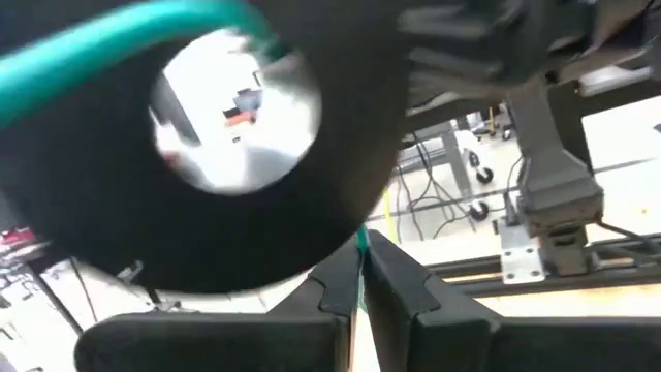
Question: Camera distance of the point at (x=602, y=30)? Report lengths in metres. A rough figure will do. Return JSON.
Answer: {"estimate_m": 0.08}

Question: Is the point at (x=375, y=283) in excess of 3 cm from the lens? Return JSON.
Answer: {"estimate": true}

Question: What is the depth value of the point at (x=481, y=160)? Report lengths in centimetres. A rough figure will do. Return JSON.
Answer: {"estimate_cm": 251}

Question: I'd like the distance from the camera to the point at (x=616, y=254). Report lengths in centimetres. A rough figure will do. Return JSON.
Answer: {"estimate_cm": 43}

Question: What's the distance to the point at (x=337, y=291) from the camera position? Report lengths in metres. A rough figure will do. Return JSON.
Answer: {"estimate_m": 0.07}

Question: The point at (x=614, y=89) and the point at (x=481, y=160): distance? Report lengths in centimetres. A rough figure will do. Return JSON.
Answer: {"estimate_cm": 197}

